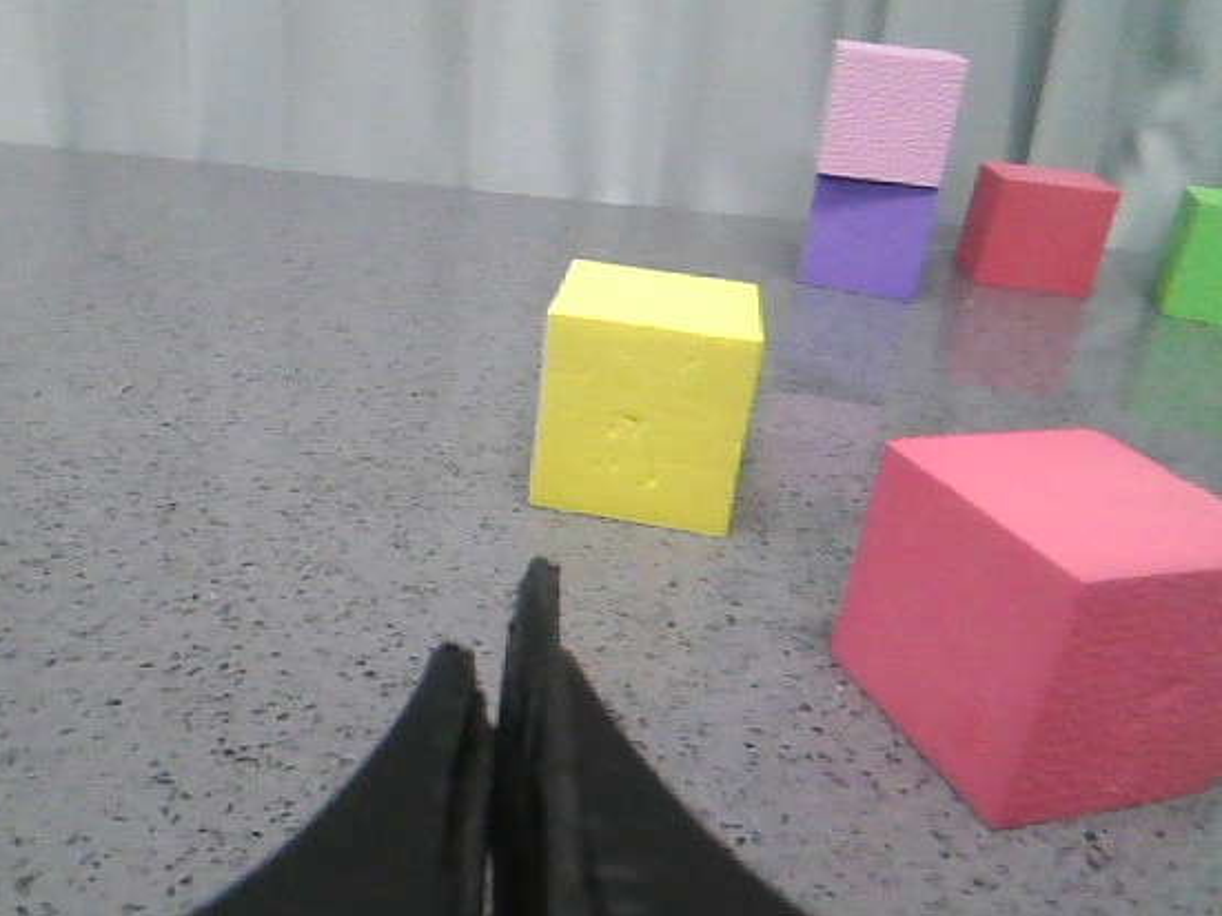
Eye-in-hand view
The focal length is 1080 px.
[INFO] object width the yellow cube at (x=646, y=395) (cm): 6.0
